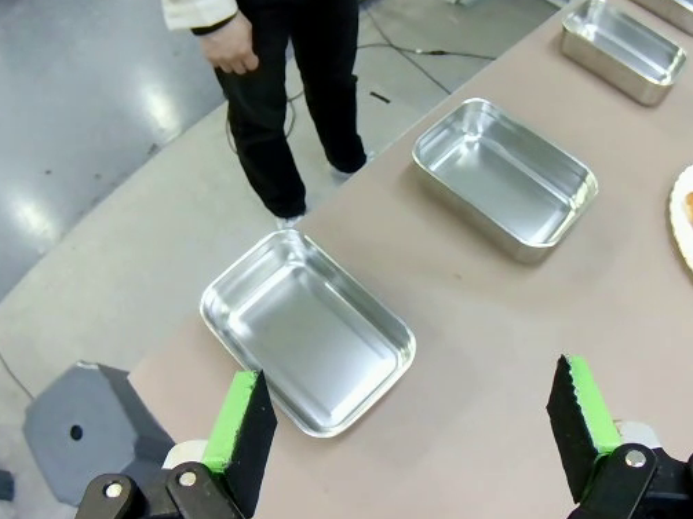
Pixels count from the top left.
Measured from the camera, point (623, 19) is 0.625 metres away.
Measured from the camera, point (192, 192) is 1.670 metres away.
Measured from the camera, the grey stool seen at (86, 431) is 0.891 metres away.
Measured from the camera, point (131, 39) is 2.101 metres away.
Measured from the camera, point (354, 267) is 0.517 metres away.
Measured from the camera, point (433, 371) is 0.464 metres away.
